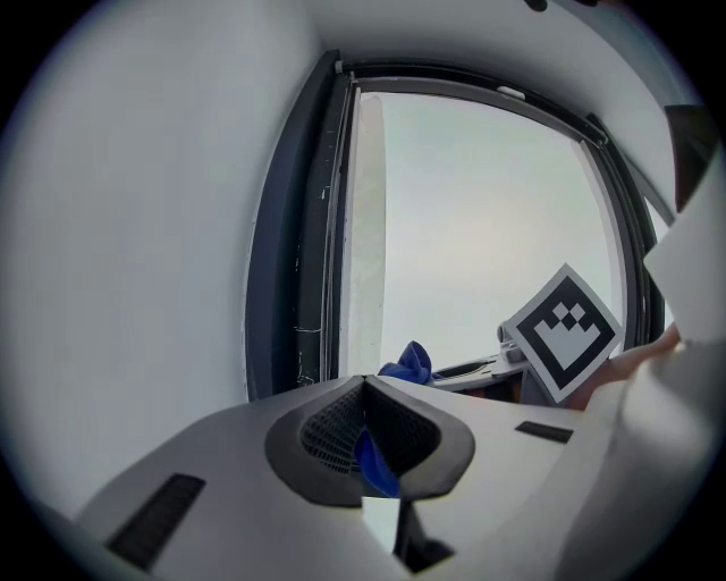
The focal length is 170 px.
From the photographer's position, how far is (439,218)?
0.269 m

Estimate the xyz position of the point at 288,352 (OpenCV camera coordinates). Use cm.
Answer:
(-8.1, 6.7, 17.1)

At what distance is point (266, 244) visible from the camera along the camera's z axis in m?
0.162

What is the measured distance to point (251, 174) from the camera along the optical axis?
0.150m

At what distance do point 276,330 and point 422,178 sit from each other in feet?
1.117

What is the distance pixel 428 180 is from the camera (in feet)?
0.906

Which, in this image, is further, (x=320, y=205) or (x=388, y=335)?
(x=388, y=335)

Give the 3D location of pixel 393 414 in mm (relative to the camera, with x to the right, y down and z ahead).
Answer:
(15, 64, 76)

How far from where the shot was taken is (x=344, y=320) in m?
0.248

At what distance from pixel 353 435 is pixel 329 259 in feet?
0.563

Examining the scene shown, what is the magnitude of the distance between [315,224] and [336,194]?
0.200 ft

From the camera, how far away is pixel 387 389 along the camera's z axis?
86 millimetres

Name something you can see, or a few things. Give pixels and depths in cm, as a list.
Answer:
- cloth (407, 361): 16.7 cm

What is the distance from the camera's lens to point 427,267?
26.5 centimetres

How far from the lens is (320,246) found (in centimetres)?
18.4

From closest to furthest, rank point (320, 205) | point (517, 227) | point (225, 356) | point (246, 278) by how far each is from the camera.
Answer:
point (225, 356)
point (246, 278)
point (320, 205)
point (517, 227)

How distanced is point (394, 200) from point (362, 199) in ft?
0.186

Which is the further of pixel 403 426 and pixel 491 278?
pixel 491 278
